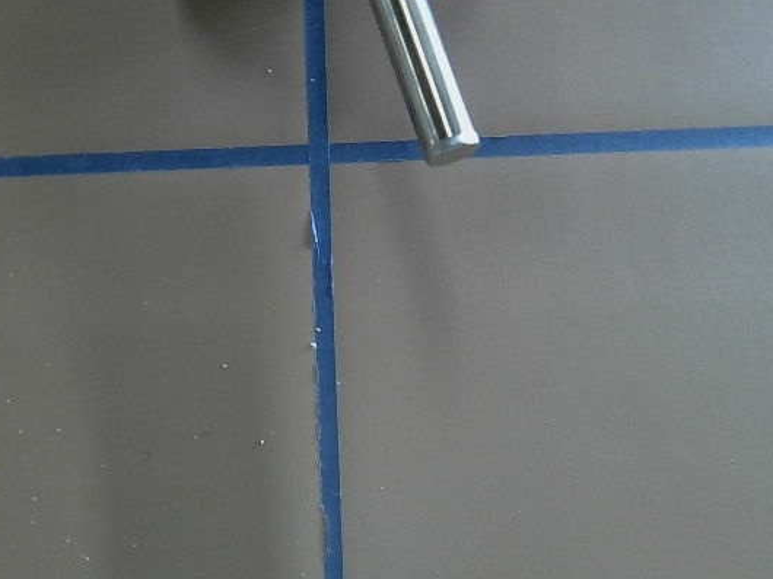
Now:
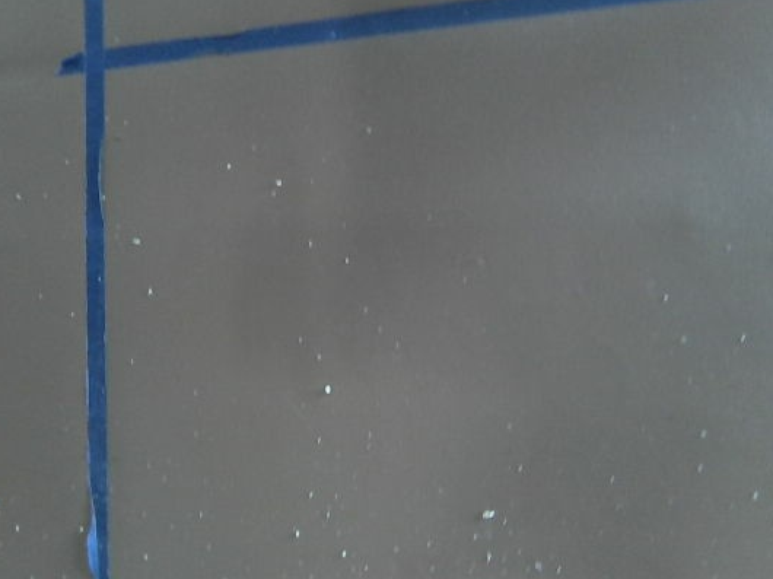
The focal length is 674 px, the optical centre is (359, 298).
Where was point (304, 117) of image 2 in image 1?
out of view
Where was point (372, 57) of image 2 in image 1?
out of view
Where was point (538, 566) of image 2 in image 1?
out of view
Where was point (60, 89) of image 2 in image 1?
out of view
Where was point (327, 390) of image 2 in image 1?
out of view
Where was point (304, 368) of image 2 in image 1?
out of view
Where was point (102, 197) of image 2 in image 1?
out of view
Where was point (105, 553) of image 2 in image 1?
out of view
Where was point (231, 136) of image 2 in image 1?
out of view
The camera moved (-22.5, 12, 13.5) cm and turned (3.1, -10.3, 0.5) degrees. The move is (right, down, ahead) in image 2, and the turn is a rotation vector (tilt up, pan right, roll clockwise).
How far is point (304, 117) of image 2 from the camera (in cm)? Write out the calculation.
Same point in image 1: out of view, so can't triangulate
Depth by eye ~ 28.6 cm
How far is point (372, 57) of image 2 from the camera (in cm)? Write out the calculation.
Same point in image 1: out of view, so can't triangulate
Depth by eye ~ 28.0 cm
